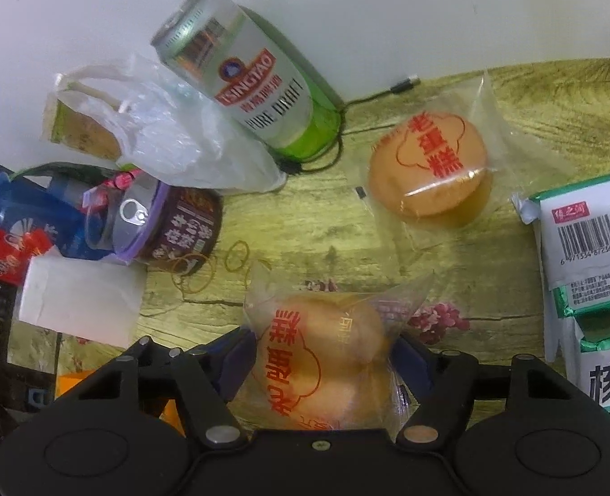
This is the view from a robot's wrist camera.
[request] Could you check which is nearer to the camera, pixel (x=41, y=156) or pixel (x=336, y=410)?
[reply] Pixel (x=336, y=410).
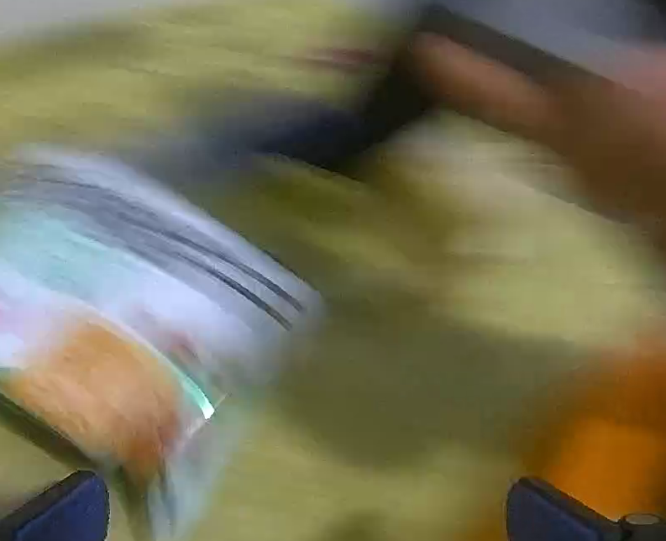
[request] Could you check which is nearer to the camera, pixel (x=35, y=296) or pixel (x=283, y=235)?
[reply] Pixel (x=35, y=296).
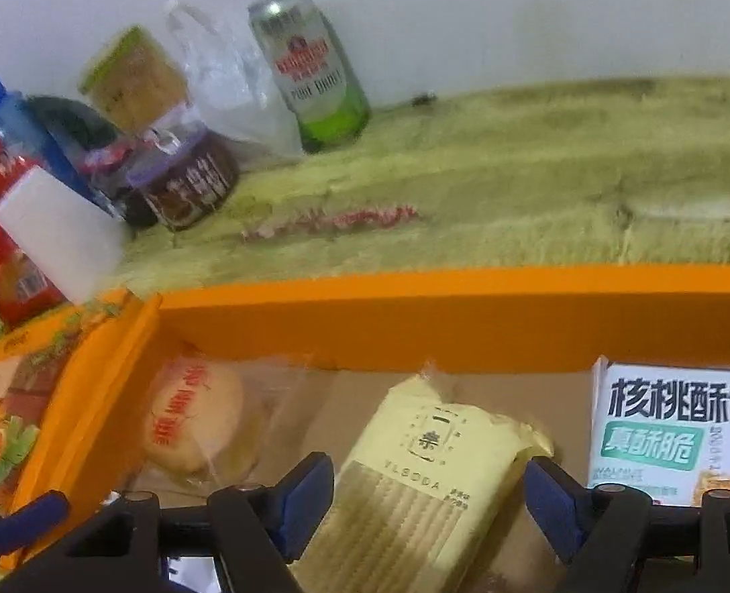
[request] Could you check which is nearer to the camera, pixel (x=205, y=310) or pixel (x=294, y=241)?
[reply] Pixel (x=205, y=310).
